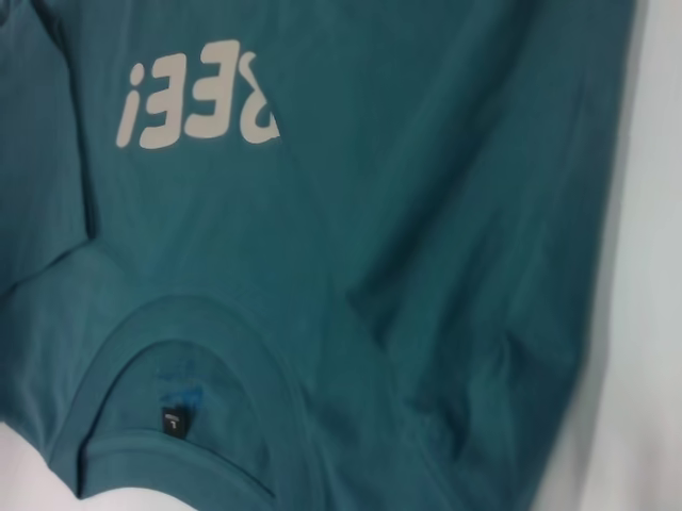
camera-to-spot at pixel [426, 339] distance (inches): 10
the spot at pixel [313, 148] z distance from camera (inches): 12
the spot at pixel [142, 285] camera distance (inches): 14
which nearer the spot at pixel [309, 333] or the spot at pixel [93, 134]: spot at pixel [309, 333]
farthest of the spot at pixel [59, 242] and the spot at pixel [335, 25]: spot at pixel [59, 242]
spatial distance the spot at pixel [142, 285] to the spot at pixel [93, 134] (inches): 5
